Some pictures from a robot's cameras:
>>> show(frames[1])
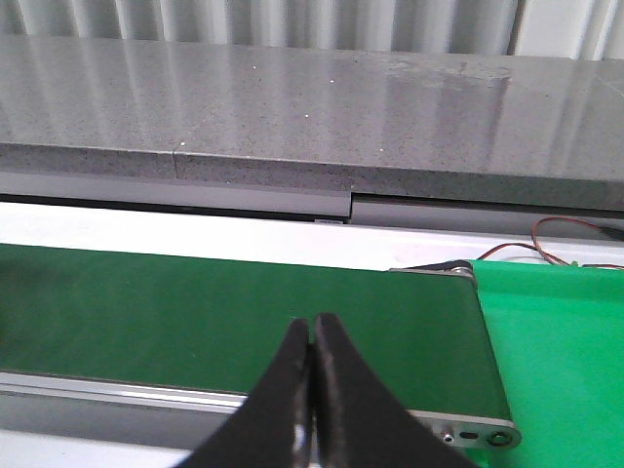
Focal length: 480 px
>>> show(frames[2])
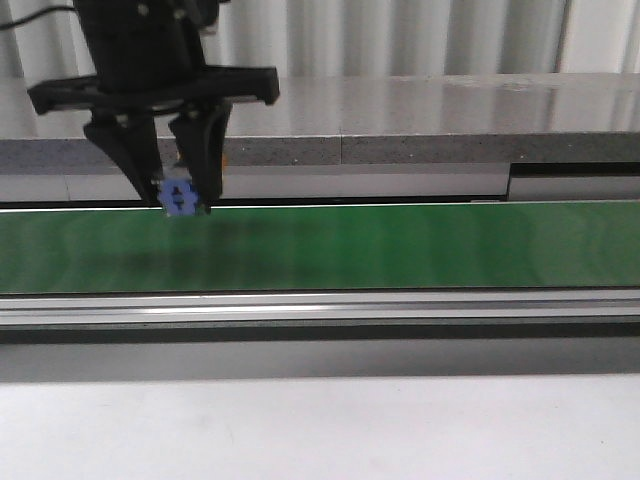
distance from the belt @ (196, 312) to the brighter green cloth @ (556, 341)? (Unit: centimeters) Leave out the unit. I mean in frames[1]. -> 34.0
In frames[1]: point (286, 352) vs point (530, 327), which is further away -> point (530, 327)
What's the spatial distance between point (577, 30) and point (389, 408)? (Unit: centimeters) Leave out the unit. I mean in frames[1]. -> 120.0
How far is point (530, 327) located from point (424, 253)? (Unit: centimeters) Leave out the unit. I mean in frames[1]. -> 14.7
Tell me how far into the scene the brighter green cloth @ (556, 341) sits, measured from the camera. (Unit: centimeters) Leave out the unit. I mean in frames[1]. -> 46.6
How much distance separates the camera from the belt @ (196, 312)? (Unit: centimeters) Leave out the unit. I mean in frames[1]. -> 39.8
